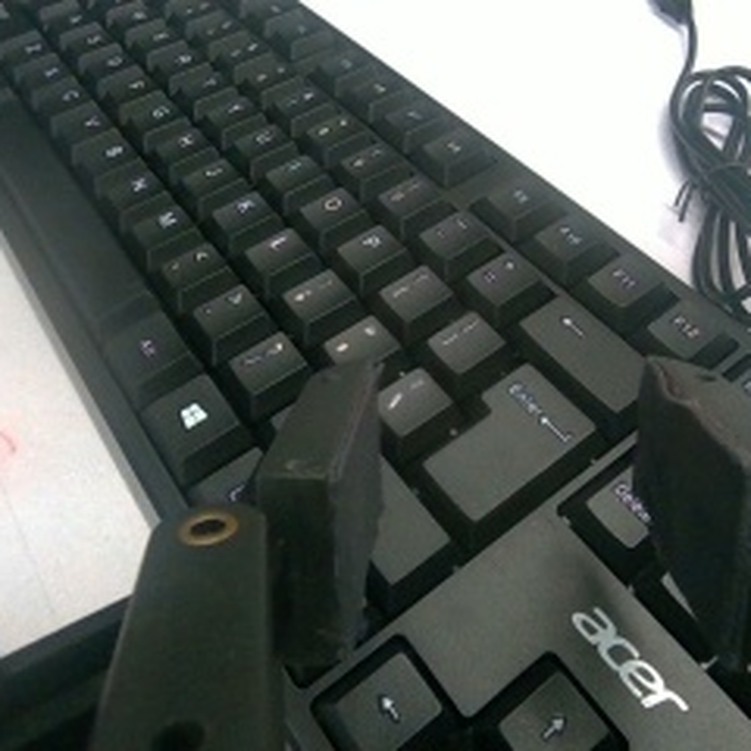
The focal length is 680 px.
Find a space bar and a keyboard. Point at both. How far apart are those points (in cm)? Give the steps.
Space bar: at (111, 298), depth: about 16.7 cm
Keyboard: at (267, 226), depth: about 17.9 cm
Difference in the image plane: about 4.1 cm
Depth difference = 17.9 - 16.7 = 1.2 cm
Distance = sqrt(difference in the image plane^2 + depth difference^2) = sqrt(4.1^2 + 1.2^2) = 4.3 cm
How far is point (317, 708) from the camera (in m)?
0.114
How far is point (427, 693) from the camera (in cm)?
11.4
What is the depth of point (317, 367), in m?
0.157
